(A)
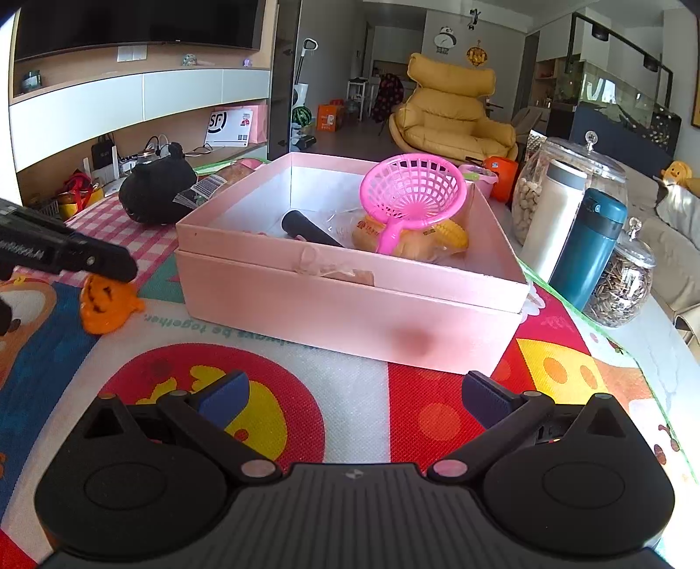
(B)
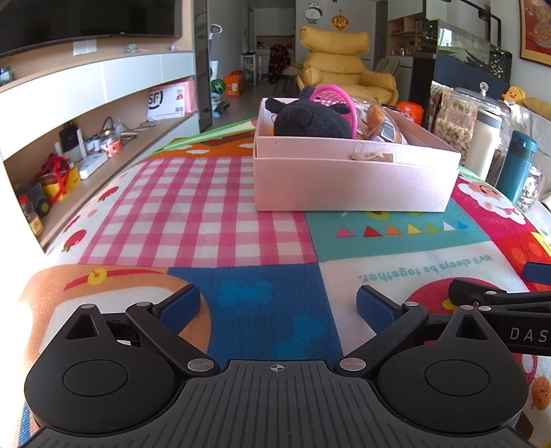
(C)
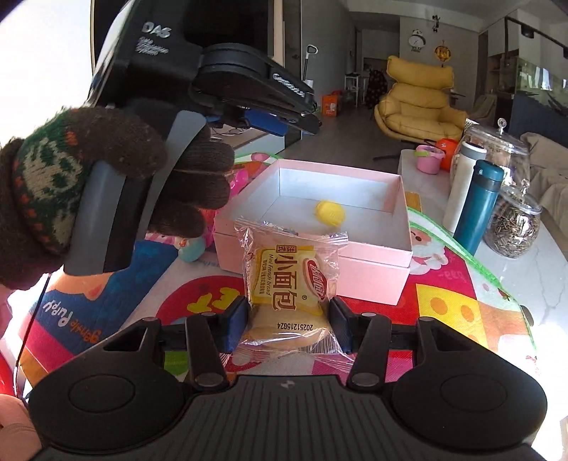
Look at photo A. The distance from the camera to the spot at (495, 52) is 3687 mm.
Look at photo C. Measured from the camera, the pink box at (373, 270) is 246 mm away.
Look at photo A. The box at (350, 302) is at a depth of 168 mm.
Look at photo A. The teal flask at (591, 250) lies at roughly 321 mm from the camera.
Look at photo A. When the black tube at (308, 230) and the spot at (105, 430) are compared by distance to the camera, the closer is the spot at (105, 430).
